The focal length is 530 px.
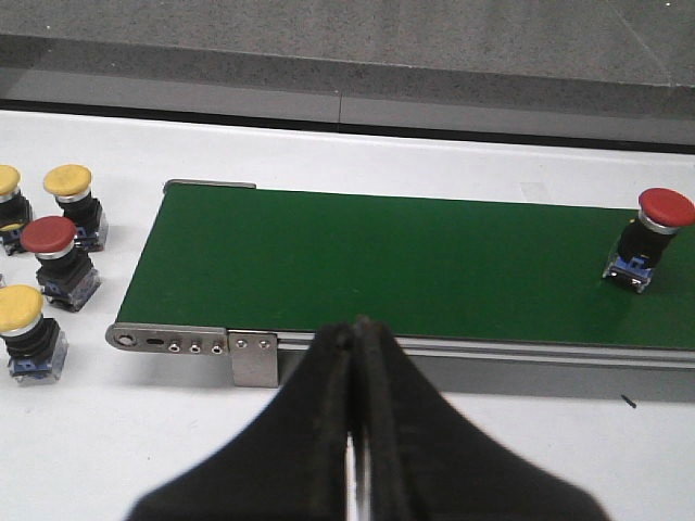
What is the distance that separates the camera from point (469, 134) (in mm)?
662

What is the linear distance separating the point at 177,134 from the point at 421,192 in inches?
11.57

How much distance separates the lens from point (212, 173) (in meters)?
0.585

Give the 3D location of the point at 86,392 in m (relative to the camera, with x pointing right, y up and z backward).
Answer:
(-0.193, -0.115, -0.396)

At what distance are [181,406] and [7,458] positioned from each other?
0.115 metres

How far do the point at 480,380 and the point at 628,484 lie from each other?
12.0cm

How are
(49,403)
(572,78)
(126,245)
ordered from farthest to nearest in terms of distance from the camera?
(572,78) > (126,245) > (49,403)

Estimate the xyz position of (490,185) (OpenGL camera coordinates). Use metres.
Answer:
(0.161, 0.058, -0.605)

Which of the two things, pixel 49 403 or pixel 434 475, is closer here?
pixel 434 475

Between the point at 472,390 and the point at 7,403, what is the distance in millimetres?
345

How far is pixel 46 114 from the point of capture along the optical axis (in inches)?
25.09

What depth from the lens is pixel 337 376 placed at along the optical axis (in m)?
0.093

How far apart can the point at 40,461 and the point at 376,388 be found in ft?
1.195

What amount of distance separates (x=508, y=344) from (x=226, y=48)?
0.431 m

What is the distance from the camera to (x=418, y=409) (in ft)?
0.265

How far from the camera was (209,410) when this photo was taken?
1.291ft

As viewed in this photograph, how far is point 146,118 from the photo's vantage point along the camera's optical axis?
2.124 ft

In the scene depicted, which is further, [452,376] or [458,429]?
[452,376]

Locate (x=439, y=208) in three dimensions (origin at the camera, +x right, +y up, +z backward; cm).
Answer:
(8.0, 2.4, -46.6)

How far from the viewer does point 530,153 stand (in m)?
0.654

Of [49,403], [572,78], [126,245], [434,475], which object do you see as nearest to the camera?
[434,475]

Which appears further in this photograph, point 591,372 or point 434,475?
point 591,372

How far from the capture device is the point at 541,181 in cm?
61.7
